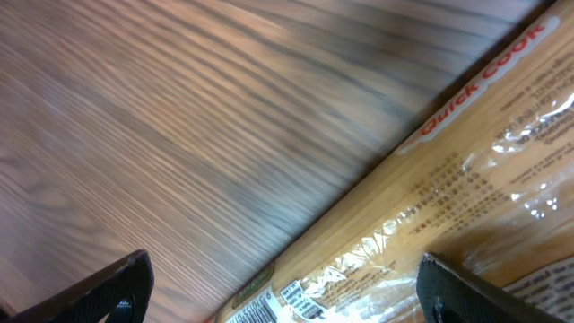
What's the depth of the spot at pixel (25, 244) in this frame in millimetres? Answer in a sentence.
I'd say 242 mm.

Is it the spot at pixel (106, 103) or the spot at pixel (438, 263) that's closer to the camera? Answer in a sentence.
The spot at pixel (438, 263) is closer.

Which object, the spot at pixel (60, 53) or the spot at pixel (493, 46), has more distance to the camera? Tell me briefly.
the spot at pixel (60, 53)

the depth at the spot at pixel (447, 283) in millimetres? Tell me briefly.
Depth: 78 mm.

the depth at the spot at pixel (246, 221) in millimetres? Tell me briefly.
Roughly 147 mm.

